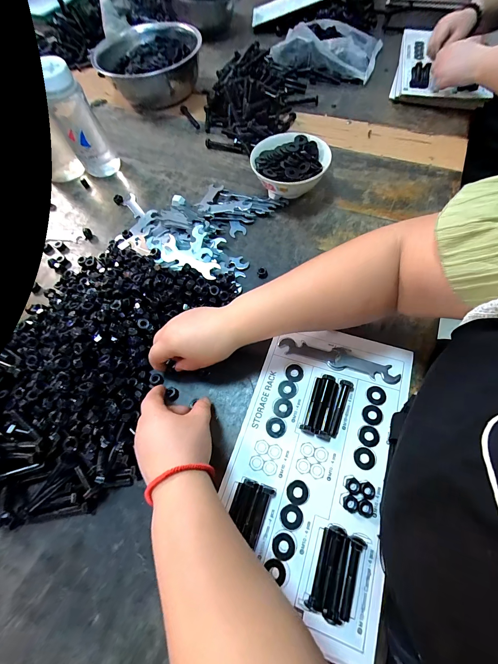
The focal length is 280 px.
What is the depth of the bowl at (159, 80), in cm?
67.6
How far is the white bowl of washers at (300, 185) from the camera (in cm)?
51.6
